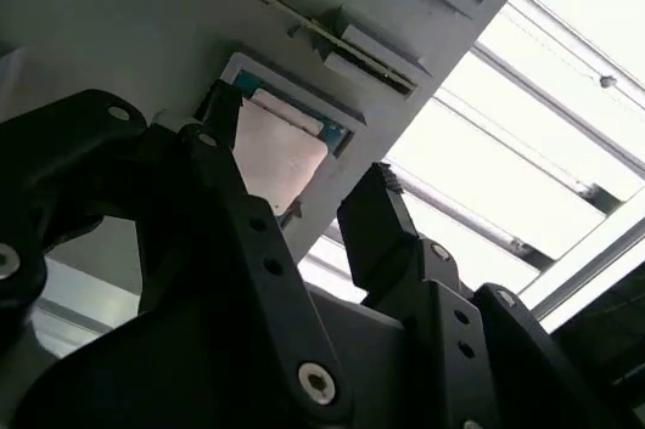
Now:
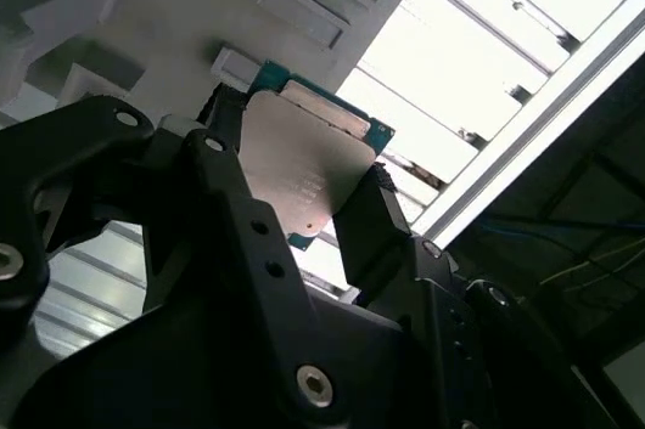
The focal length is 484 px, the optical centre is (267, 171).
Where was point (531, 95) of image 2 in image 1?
[620, 202]
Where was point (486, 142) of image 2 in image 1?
[550, 260]
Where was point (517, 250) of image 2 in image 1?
hidden
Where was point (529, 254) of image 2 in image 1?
hidden
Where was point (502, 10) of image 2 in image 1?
[585, 91]
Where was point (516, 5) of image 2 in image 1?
[605, 81]
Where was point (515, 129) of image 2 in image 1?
[593, 244]
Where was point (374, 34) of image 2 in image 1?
[399, 130]
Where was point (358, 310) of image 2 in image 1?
on the gripper
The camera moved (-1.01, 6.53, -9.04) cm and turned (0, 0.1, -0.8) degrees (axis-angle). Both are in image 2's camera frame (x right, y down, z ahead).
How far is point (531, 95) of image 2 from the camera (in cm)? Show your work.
Same point in image 1: (620, 202)
Lens distortion: small
Corrected for the turn = (620, 202) rotated by (0, -0.1, 0.8) degrees = (618, 207)
Disparity in y = 207 − 95 = 112 px
Pixels from centre = 207 − 171 = 36 px
Depth = (focal length × move down − pixels from centre × move ahead) / disparity = (484 × 6.53 − 36 × (-9.04)) / 112 = (3160.52 − (-325.44)) / 112 = 3485.96 / 112 = 31.1 cm
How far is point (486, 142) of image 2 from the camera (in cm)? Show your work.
Same point in image 1: (550, 260)
Lens distortion: small
Corrected for the turn = (550, 260) rotated by (0, -0.1, 0.8) degrees = (548, 264)
Disparity in y = 264 − 142 = 122 px
Pixels from centre = 264 − 171 = 93 px
Depth = (focal length × move down − pixels from centre × move ahead) / disparity = (484 × 6.53 − 93 × (-9.04)) / 122 = (3160.52 − (-840.72)) / 122 = 4001.24 / 122 = 32.8 cm
